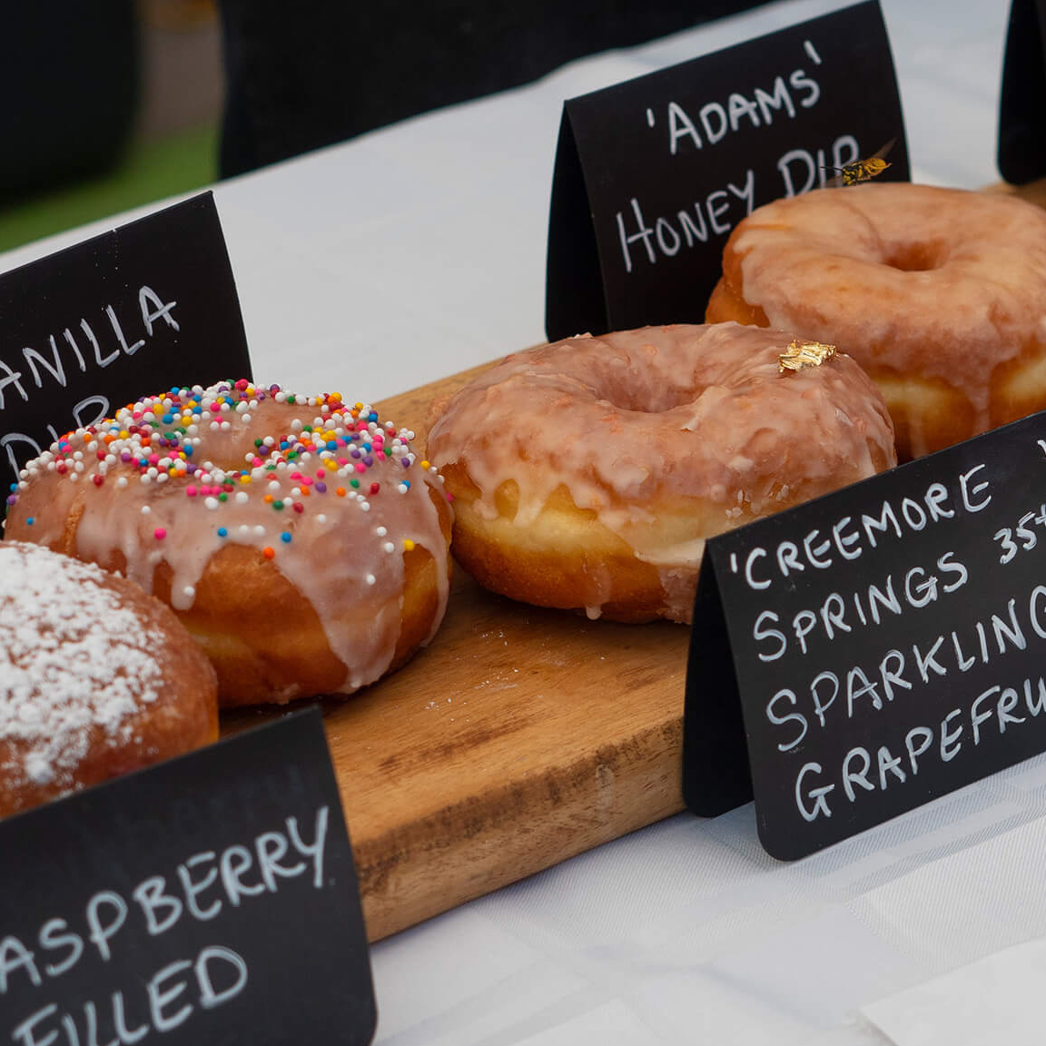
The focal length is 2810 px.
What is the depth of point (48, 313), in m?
0.601
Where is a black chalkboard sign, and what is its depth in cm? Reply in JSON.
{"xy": [894, 640], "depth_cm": 54.9}
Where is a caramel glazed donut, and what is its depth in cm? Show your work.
Position in the image: (644, 459)
Edge pixels: (456, 509), (876, 397)
Span in the image = √((876 − 456)² + (509 − 397)²) = 435 px
Real span ≈ 8.9 cm
Distance from the camera = focal length × real span / span in the image = 2810 × 8.9 / 435 = 57.5 cm
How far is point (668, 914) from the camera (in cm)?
53.9
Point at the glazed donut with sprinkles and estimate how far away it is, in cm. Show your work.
Position in the image: (257, 529)
Edge pixels: (38, 456), (446, 592)
Span in the image = √((446 − 38)² + (592 − 456)²) = 430 px
Real span ≈ 8.5 cm
Distance from the camera = focal length × real span / span in the image = 2810 × 8.5 / 430 = 55.5 cm
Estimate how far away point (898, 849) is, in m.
0.550
